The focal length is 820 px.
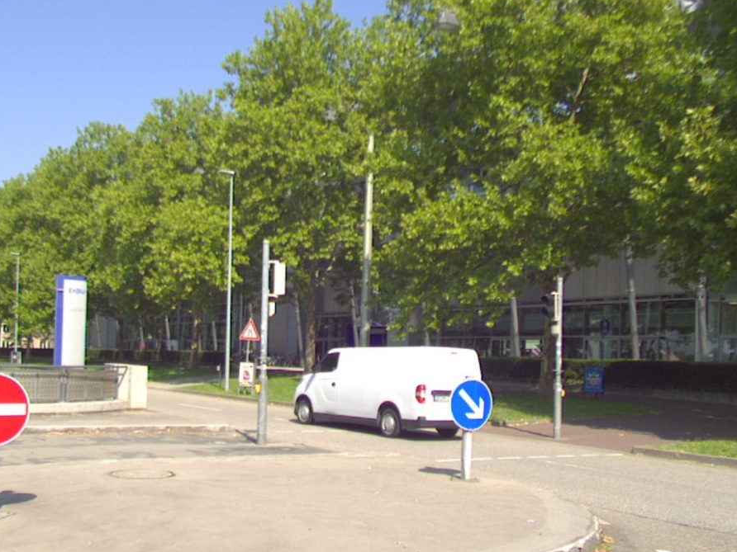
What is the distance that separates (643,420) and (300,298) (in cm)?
2416

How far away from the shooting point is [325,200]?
1476 inches

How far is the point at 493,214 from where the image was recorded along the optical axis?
2376cm

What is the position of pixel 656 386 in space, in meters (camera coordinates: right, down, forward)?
(11.09, 4.23, 33.06)

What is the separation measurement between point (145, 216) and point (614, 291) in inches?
1086

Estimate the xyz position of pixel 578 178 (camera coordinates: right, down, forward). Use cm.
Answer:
(544, -243, 2247)

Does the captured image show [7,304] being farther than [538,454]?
Yes

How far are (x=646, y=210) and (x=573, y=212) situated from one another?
7.70 feet

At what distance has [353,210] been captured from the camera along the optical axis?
42613mm

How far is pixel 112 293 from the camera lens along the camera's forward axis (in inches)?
2159

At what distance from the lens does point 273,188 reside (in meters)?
36.5

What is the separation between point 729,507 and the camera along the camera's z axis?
10064 mm

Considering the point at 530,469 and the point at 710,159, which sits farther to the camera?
the point at 710,159

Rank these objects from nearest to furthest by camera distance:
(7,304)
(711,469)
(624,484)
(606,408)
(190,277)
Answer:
(624,484), (711,469), (606,408), (190,277), (7,304)

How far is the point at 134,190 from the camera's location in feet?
147

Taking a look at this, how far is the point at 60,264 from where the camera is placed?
55.9 metres

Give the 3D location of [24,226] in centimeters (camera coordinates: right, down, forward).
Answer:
(-2970, -420, 6901)

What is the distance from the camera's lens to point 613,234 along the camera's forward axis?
24.6 m

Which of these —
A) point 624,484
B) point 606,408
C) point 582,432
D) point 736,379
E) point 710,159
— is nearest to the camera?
point 624,484

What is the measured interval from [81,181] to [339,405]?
146 feet

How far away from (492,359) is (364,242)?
20.5 m

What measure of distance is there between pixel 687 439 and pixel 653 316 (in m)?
37.9

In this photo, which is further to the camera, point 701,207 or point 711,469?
point 701,207
